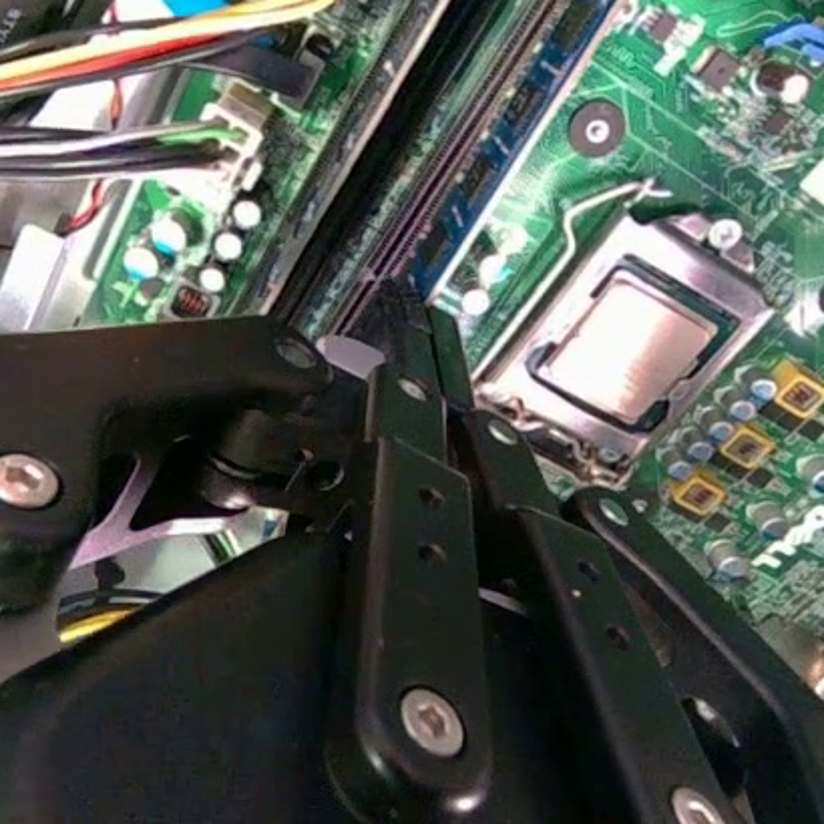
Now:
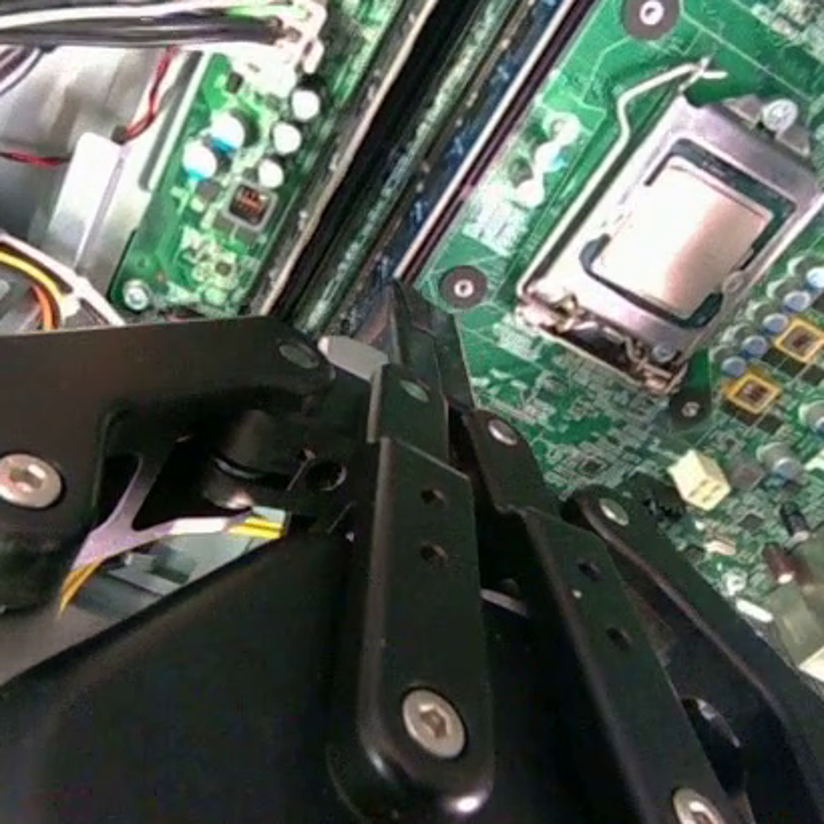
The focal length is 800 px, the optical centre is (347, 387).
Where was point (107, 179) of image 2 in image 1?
[51, 267]
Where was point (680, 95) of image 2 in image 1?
[625, 212]
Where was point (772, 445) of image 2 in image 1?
[719, 542]
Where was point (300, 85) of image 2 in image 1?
[240, 198]
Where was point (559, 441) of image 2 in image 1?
hidden
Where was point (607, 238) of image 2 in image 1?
[554, 345]
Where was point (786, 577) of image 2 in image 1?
hidden
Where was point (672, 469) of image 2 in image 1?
hidden
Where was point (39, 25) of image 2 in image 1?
out of view
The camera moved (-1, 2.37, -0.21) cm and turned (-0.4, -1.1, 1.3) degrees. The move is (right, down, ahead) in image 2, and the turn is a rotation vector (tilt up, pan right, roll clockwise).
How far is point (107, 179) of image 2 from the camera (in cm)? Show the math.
Same point in image 1: (51, 267)
Lens distortion: small
Without the rotation = (51, 267) rotated by (0.4, 1.1, -1.3) degrees = (65, 269)
Shift in y = 269 - 179 = 90 px
Pixels from centre = 269 - 387 = -118 px
Depth = (focal length * move down - pixels from centre * move ahead) / shift = (800 * 2.37 - (-118) * (-0.21)) / 90 = (1896 - 24.78) / 90 = 1871.22 / 90 = 20.8 cm
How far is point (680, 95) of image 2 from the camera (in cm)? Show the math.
Same point in image 1: (625, 212)
Lens distortion: small
Without the rotation = (625, 212) rotated by (0.4, 1.1, -1.3) degrees = (639, 198)
Shift in y = 198 - 95 = 103 px
Pixels from centre = 198 - 387 = -189 px
Depth = (focal length * move down - pixels from centre * move ahead) / shift = (800 * 2.37 - (-189) * (-0.21)) / 103 = (1896 - 39.69) / 103 = 1856.31 / 103 = 18.0 cm
